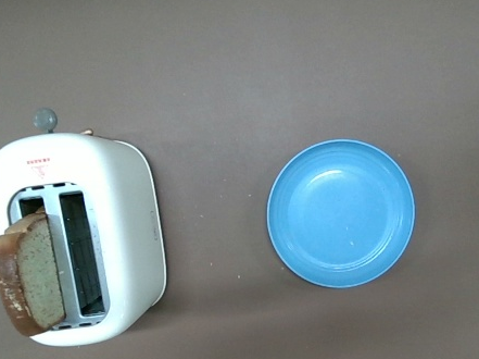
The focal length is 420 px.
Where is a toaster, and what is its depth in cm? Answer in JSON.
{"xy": [92, 182], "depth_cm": 42.2}
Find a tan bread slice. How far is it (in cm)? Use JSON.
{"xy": [22, 252], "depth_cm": 37.1}
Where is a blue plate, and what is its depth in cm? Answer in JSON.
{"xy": [341, 202], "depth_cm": 58.0}
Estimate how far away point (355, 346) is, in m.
0.61
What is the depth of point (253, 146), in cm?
57.5
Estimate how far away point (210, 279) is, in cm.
59.9
